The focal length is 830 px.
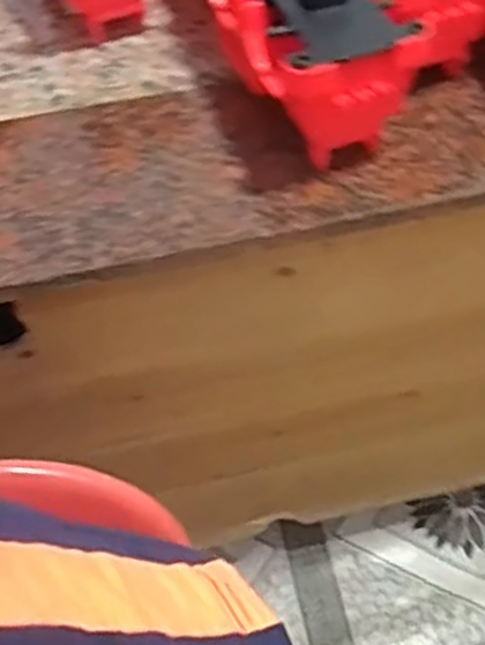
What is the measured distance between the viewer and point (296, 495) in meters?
0.885

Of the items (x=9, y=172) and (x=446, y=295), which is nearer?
(x=9, y=172)

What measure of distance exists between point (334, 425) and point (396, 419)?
0.203ft

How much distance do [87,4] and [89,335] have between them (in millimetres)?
229

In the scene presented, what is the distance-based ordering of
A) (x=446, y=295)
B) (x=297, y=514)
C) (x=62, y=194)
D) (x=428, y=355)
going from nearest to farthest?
(x=62, y=194) < (x=446, y=295) < (x=428, y=355) < (x=297, y=514)

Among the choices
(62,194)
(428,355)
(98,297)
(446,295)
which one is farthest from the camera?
(428,355)

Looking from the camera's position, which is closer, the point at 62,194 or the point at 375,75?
the point at 375,75

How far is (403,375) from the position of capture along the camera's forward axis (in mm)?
738

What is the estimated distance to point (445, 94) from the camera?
1.662 ft

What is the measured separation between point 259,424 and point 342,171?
338 mm

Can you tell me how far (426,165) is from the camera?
0.471m

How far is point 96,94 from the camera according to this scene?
1.755 ft

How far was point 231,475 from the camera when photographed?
0.827 metres

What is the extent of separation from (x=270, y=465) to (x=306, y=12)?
0.500 m

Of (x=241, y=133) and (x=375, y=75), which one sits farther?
(x=241, y=133)

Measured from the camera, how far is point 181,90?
0.529 m

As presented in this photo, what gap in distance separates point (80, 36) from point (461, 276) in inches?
12.98

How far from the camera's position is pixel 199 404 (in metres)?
0.713

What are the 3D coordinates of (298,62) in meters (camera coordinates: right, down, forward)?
(0.027, -0.127, 0.396)

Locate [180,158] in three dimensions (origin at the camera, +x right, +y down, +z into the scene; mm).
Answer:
(-37, -98, 492)

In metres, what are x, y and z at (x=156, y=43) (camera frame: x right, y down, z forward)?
(-0.059, -0.193, 0.562)

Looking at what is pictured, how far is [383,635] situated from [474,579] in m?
0.121

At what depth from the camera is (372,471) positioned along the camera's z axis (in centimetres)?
87.0
